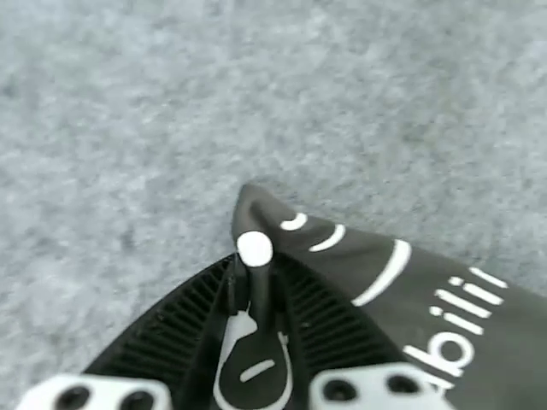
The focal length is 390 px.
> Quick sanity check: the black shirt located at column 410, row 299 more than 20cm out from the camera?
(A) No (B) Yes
A
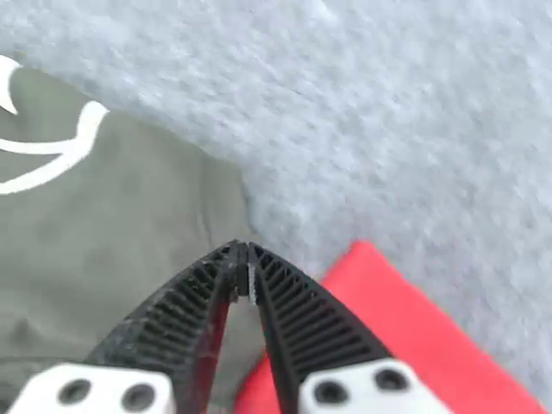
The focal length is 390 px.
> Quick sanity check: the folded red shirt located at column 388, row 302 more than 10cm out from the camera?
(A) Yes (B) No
A
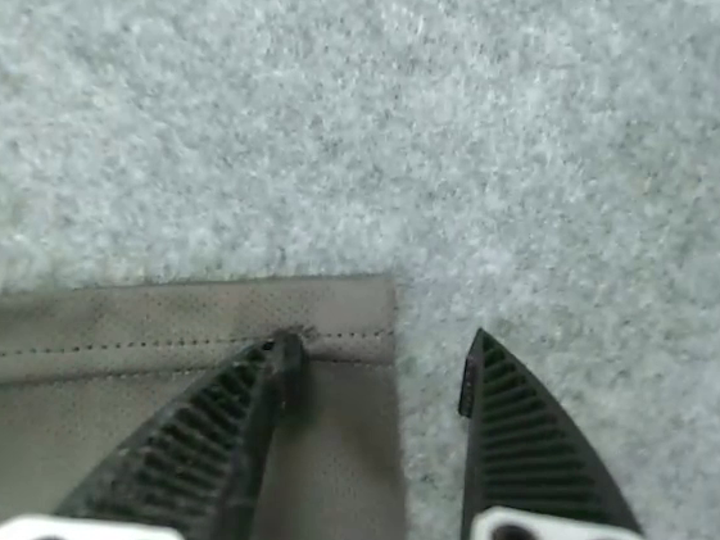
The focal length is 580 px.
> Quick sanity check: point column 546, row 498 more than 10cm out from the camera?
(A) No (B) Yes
A
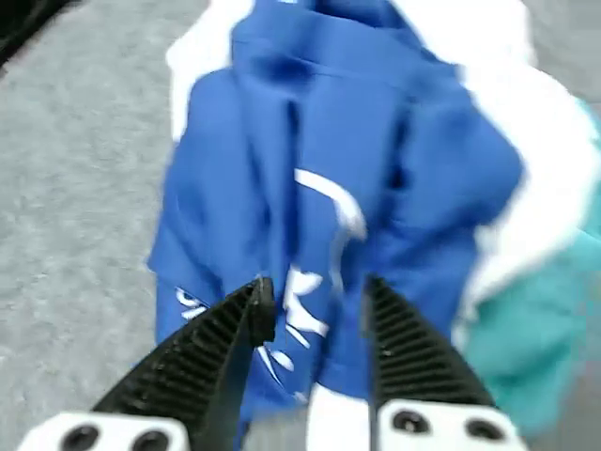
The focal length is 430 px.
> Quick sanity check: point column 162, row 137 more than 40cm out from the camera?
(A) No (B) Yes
A
